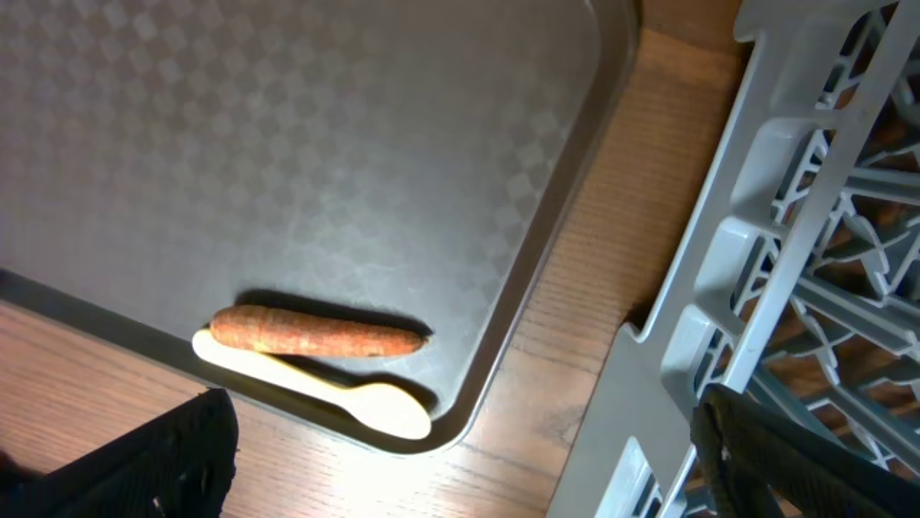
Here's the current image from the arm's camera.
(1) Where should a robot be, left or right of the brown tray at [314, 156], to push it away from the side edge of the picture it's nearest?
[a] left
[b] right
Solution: [a] left
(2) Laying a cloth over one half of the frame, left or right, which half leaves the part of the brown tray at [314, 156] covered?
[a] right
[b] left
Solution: [b] left
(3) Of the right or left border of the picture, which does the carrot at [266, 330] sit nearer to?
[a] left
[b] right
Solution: [a] left
